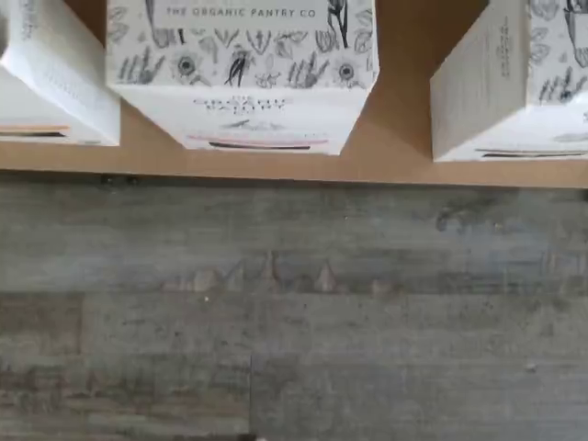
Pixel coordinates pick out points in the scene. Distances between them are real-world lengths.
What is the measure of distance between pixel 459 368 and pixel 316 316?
0.134 meters

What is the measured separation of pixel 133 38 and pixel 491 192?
35.7 cm

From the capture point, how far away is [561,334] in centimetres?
49.5

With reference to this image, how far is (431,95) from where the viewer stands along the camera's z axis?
0.426 metres

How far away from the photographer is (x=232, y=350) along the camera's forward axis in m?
0.490

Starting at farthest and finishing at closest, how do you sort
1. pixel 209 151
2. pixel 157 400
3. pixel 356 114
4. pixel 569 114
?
pixel 157 400, pixel 209 151, pixel 356 114, pixel 569 114

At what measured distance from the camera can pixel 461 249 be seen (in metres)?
0.498

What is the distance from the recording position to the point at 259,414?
0.487 metres

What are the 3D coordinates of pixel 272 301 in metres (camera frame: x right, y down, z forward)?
(-0.026, 0.063, 0.493)

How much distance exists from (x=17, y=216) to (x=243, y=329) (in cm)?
22.3

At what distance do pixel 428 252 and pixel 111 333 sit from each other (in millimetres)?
290

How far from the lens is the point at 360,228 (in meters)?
0.499

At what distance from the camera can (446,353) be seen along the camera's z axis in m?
0.492

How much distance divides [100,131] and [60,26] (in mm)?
90

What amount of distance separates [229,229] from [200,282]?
5.4 cm

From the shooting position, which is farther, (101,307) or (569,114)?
(101,307)

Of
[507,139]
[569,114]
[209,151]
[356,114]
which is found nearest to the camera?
[569,114]

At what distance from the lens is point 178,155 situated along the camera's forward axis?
1.410 feet

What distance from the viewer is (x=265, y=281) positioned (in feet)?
1.621

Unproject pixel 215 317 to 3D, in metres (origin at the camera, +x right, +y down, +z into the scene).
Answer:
(-0.077, 0.077, 0.491)

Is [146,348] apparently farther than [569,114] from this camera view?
Yes

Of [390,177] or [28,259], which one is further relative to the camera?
[28,259]

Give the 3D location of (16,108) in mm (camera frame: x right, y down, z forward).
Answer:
(-163, -69, 317)
